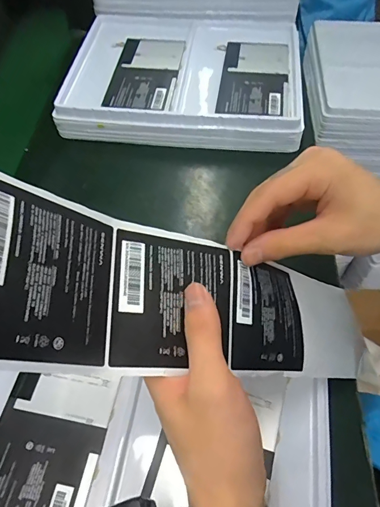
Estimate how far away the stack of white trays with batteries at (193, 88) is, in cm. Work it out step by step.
Endpoints: (55, 96), (303, 96)
Actual span ≈ 36.3 cm
Apparent span = 303 - 55 = 248 px
Focal length ≈ 380 px
Distance = focal length * actual span / apparent span = 380 * 36.3 / 248 = 55.6 cm
